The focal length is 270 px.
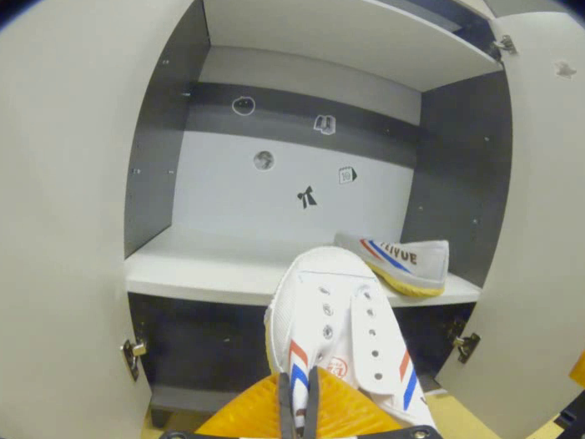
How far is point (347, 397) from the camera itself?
0.09m

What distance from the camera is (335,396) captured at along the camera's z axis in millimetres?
90

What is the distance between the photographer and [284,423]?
73 mm

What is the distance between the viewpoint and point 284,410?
8.2 centimetres

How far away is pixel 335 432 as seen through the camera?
0.217 feet

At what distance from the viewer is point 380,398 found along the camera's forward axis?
10.4 cm

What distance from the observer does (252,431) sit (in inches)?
2.66
